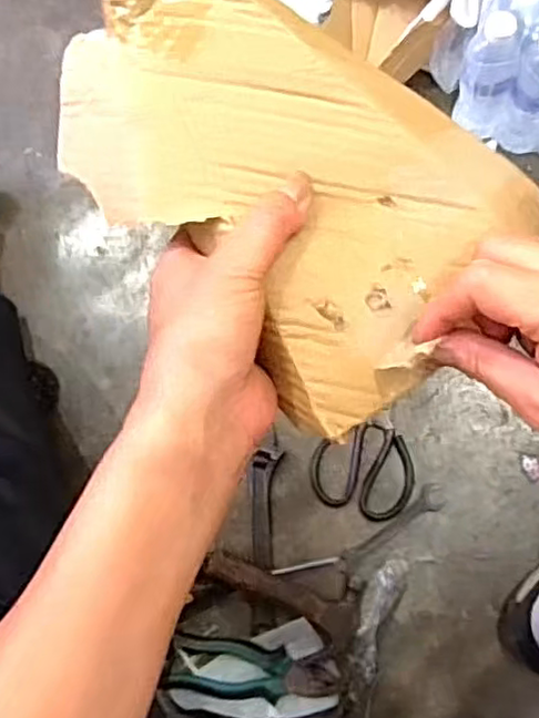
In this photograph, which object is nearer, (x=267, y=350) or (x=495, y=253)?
(x=495, y=253)

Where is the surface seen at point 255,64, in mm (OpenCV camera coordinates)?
(-7, -154, 362)

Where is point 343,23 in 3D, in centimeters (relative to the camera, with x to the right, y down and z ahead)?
(10.4, -47.3, 96.1)

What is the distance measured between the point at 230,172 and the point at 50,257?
66.7cm

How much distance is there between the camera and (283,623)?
82.3 centimetres

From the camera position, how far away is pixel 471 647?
80.5cm

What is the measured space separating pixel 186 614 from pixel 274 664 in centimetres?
10.9

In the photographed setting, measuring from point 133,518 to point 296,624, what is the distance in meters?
0.551

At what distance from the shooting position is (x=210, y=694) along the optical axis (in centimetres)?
79.2

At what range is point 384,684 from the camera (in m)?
0.801

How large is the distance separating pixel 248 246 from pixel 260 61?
107mm

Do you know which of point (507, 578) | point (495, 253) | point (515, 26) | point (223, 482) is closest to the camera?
point (495, 253)

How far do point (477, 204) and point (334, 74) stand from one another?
10.1 cm

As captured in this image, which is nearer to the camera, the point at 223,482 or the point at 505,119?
the point at 223,482

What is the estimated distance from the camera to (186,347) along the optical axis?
325mm

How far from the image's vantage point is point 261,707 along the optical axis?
79.0 centimetres

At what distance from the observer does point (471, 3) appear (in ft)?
2.765

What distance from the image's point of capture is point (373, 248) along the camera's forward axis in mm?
351

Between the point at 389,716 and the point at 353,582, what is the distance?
140 millimetres

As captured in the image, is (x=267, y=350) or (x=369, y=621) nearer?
(x=267, y=350)

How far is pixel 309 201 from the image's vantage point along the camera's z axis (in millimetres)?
353

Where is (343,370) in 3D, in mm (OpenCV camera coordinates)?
(36, 5, 341)

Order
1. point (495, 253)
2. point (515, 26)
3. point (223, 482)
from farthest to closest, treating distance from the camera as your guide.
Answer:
point (515, 26)
point (223, 482)
point (495, 253)
